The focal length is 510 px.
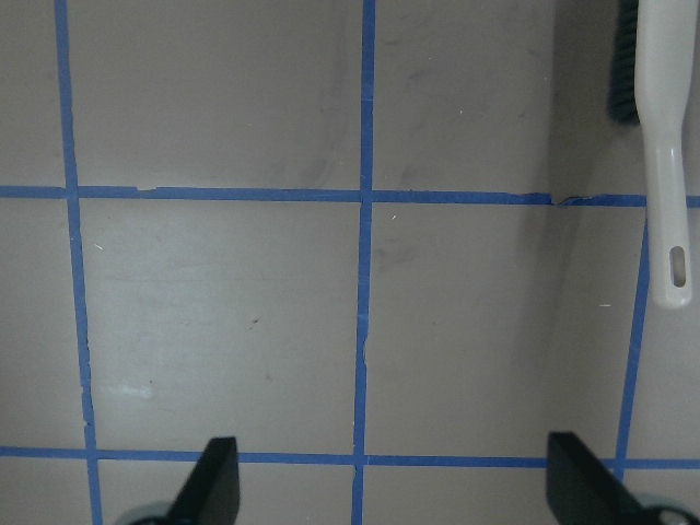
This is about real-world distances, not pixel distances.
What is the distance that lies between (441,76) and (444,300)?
0.606 feet

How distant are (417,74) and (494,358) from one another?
24.9 centimetres

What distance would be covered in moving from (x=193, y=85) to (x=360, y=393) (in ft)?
0.968

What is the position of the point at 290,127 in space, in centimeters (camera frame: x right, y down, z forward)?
(-5.4, -10.7, 41.0)

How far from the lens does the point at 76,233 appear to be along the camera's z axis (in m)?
0.426

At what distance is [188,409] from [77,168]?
0.748 feet

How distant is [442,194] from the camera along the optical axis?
42.0cm

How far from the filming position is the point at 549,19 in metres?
0.395

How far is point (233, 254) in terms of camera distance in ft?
1.409

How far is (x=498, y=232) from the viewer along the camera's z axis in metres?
0.425

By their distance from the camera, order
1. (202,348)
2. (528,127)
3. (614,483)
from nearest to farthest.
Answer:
(614,483) < (528,127) < (202,348)

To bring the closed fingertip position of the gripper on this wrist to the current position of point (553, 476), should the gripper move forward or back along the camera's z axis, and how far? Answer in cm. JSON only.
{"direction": "back", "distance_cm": 1.9}

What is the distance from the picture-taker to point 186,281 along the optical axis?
0.434m

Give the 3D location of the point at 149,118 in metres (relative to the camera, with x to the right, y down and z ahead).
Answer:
(-0.168, -0.114, 0.409)

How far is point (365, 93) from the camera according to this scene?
406mm

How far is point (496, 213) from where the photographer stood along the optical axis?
422 mm

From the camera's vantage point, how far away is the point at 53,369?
1.472ft

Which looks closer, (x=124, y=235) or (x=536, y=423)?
(x=124, y=235)

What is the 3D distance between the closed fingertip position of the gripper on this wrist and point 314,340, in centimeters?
28.7

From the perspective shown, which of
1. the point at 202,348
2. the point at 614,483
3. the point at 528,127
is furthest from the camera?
the point at 202,348

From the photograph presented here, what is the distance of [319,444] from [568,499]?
357 millimetres

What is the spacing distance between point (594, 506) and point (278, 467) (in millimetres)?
394

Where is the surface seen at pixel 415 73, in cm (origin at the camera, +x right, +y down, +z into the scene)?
(4.7, -14.8, 40.3)

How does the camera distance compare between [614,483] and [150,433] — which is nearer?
[614,483]

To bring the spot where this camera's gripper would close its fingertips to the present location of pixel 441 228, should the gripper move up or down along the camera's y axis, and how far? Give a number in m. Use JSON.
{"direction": "up", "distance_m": 0.086}

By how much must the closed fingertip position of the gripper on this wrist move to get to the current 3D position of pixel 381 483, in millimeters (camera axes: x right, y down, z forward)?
(12, 148, 308)

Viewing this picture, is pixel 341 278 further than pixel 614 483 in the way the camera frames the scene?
Yes
